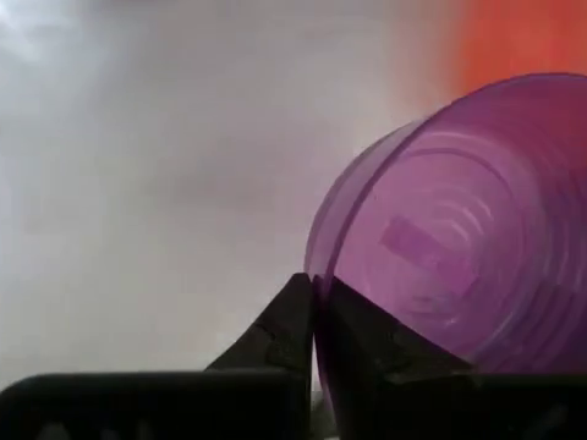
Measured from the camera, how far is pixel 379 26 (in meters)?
0.212

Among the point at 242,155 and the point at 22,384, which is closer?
the point at 22,384

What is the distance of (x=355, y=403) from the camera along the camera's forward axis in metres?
0.072

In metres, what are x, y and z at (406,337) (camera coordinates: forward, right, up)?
(0.069, 0.020, -0.021)

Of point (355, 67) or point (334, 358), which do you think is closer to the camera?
point (334, 358)

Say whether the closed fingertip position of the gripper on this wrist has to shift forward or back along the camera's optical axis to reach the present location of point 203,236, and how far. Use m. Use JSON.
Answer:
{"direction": "forward", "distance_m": 0.108}

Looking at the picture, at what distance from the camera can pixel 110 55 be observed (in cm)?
17.7

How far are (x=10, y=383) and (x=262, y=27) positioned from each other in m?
0.230

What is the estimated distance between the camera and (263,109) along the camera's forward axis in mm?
207

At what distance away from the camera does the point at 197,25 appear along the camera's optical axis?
0.186 metres

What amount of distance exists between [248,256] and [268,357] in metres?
0.172

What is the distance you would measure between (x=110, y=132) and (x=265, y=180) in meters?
0.082

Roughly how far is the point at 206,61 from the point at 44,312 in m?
0.156

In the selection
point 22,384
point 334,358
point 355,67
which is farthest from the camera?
point 355,67

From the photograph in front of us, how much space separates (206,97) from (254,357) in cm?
16.3

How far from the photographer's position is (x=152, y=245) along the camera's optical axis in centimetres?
20.8

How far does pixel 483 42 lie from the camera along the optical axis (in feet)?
0.765

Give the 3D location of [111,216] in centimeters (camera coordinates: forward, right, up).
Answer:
(20.1, -9.4, 0.2)

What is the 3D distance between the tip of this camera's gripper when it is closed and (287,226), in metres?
0.126

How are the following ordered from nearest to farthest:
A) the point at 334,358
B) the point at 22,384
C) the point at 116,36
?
the point at 22,384
the point at 334,358
the point at 116,36

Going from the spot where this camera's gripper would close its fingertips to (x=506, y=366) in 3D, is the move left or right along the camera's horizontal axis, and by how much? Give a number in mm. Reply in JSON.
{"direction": "right", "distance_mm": 69}

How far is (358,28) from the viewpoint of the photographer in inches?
8.20

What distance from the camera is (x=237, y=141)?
0.207m

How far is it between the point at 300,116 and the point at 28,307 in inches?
6.93

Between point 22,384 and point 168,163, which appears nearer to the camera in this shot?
point 22,384

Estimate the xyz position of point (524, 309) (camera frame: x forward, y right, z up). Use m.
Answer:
(0.147, 0.084, -0.033)

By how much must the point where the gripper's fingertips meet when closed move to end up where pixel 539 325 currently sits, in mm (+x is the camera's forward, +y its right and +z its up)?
(34, 82, -18)
